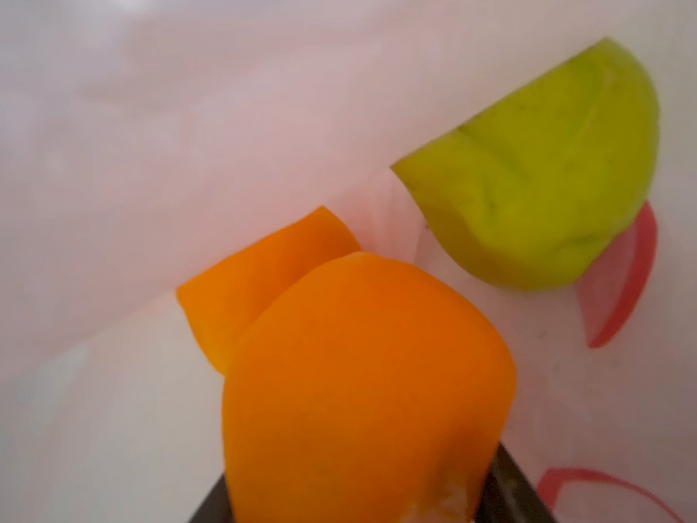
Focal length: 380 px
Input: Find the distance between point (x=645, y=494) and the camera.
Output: Approx. 0.099 m.
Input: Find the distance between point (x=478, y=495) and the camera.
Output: Approx. 0.085 m.
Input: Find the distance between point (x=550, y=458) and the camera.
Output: Approx. 0.115 m.
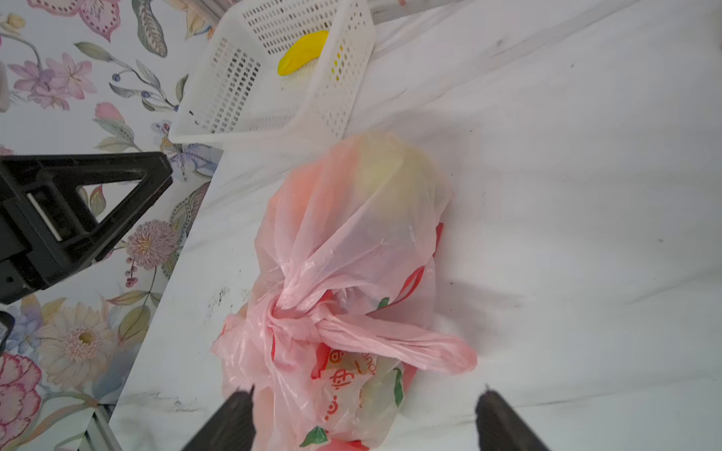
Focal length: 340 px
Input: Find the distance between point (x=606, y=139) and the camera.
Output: Approx. 0.282 m.
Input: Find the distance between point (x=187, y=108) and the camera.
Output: Approx. 0.583 m.
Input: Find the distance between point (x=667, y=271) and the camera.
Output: Approx. 0.234 m.
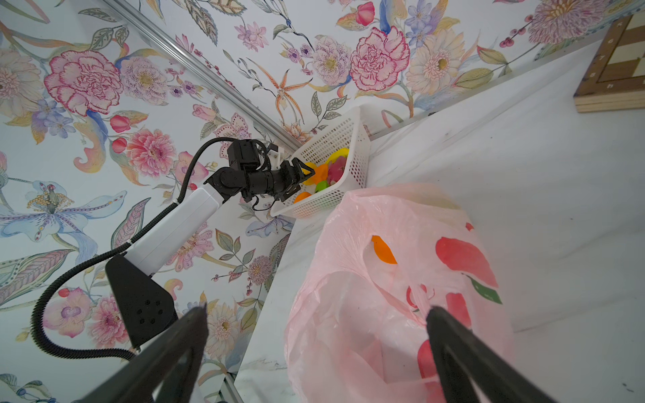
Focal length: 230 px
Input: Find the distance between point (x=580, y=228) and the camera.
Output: Approx. 0.257 m.
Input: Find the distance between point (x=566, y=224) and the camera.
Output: Approx. 0.267 m.
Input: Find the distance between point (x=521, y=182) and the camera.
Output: Approx. 0.324 m.
